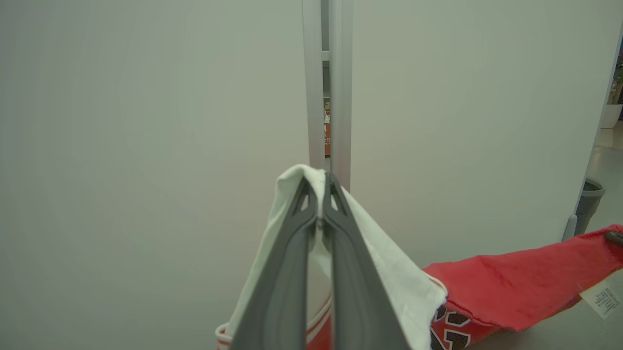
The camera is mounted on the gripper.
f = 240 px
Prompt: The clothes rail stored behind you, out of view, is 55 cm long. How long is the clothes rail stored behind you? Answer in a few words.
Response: 55 cm

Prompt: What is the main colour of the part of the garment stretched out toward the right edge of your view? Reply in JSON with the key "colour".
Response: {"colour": "red"}

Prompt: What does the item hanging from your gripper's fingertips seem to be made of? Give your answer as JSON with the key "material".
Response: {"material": "fabric"}

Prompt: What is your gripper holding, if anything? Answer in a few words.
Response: a piece of white fabric

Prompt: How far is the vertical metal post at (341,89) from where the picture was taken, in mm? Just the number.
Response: 411

